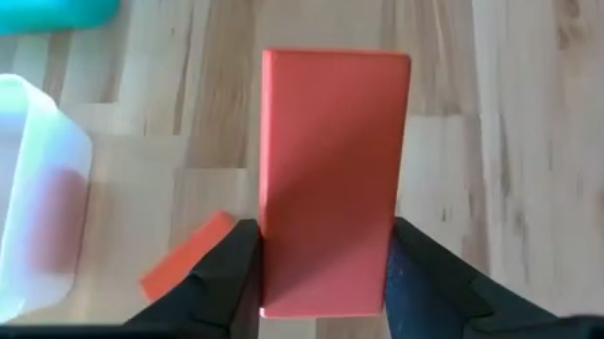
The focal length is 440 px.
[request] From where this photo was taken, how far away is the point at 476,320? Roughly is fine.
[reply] 6 centimetres.
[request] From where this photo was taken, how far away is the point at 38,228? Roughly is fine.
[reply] 22 centimetres.
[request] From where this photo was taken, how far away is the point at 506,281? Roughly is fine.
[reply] 22 centimetres.
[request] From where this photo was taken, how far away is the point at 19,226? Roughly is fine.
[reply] 20 centimetres.
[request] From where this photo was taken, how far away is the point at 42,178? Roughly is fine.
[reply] 22 centimetres.
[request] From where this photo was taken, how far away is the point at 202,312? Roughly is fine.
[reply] 6 centimetres.
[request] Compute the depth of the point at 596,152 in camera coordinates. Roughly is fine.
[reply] 23 centimetres.
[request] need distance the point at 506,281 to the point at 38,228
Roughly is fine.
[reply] 24 centimetres.
